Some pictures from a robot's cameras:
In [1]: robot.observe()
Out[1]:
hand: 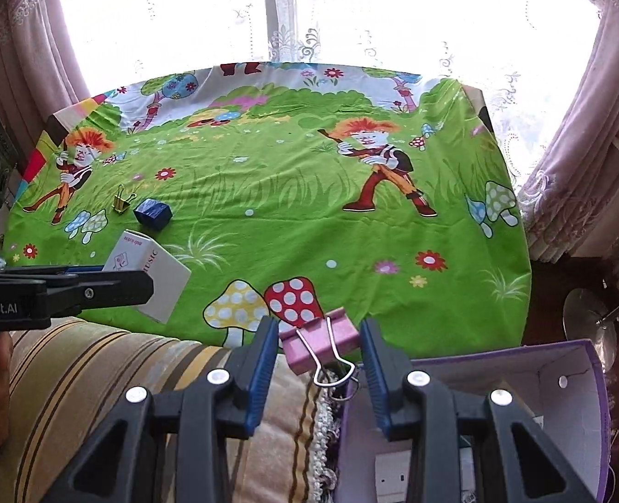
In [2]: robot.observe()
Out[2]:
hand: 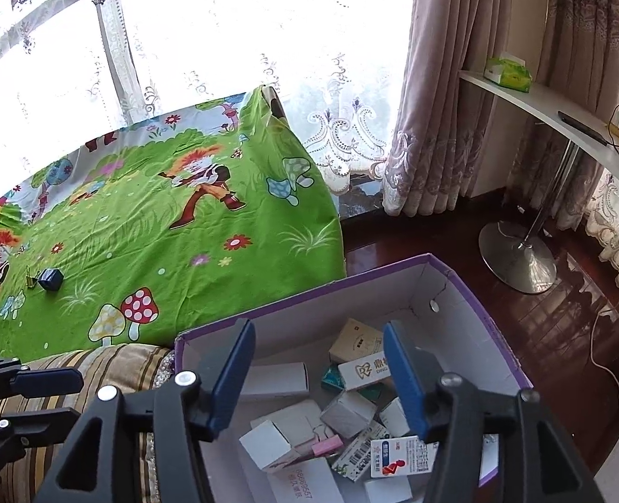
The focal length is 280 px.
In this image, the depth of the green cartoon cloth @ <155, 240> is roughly 37 cm.
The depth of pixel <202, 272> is 33 cm.
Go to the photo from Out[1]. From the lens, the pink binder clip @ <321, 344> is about 12 cm away.
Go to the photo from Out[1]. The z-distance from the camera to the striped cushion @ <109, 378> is 15 cm.
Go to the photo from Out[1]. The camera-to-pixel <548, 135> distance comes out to 64 cm.
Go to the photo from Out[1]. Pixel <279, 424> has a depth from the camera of 16 cm.
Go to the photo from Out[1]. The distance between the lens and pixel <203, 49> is 62 cm.
